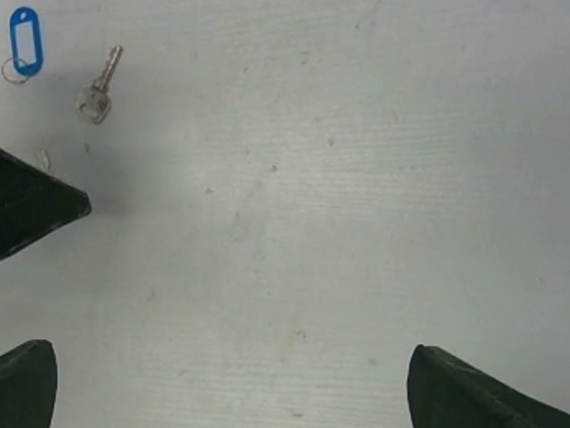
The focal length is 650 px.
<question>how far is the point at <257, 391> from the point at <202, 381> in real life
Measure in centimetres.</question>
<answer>3.6 cm</answer>
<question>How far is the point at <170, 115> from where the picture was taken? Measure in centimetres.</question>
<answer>41.9 cm</answer>
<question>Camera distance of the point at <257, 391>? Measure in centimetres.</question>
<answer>39.3 cm</answer>
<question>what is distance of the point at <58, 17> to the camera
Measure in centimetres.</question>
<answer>44.5 cm</answer>
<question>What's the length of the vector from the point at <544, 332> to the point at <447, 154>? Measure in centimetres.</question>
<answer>11.0 cm</answer>
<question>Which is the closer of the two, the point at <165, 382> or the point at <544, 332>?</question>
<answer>the point at <544, 332></answer>
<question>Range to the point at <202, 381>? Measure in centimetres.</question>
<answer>40.2 cm</answer>
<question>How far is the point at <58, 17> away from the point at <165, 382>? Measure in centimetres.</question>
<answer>25.8 cm</answer>
